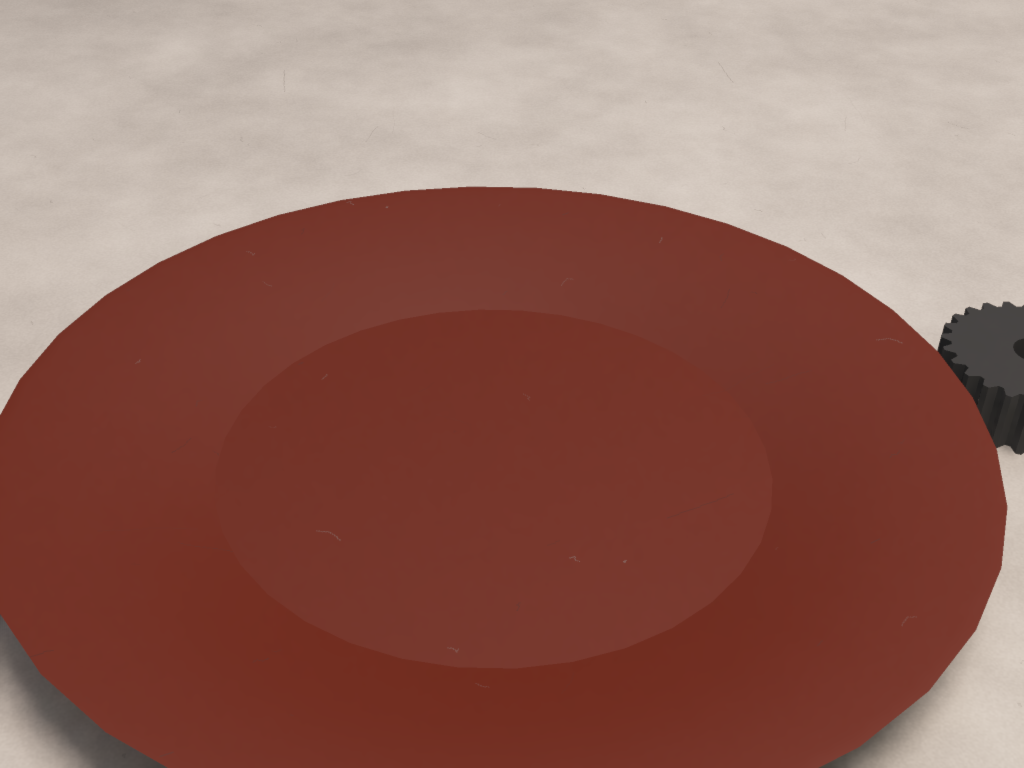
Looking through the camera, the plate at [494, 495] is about 312 mm away.
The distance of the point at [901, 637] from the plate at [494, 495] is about 100 mm.
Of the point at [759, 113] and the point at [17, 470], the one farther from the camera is the point at [759, 113].
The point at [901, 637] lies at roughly 260 mm from the camera.
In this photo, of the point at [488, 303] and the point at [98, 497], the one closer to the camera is the point at [98, 497].
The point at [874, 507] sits 299 mm from the camera.
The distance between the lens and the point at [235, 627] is 270 mm.
